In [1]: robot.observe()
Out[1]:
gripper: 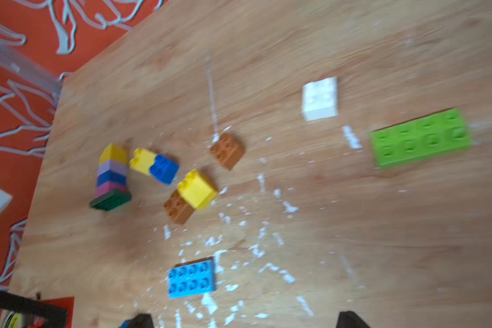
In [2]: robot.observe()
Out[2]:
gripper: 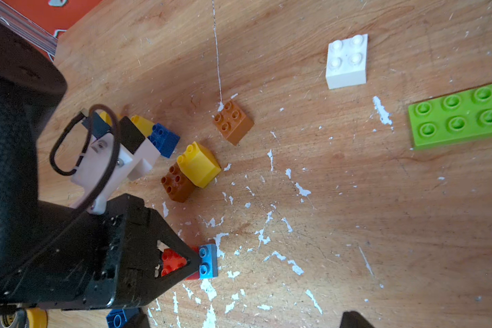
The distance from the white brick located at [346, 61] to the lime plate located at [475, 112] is 0.098 m.
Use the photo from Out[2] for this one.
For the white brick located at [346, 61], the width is 0.032 m.
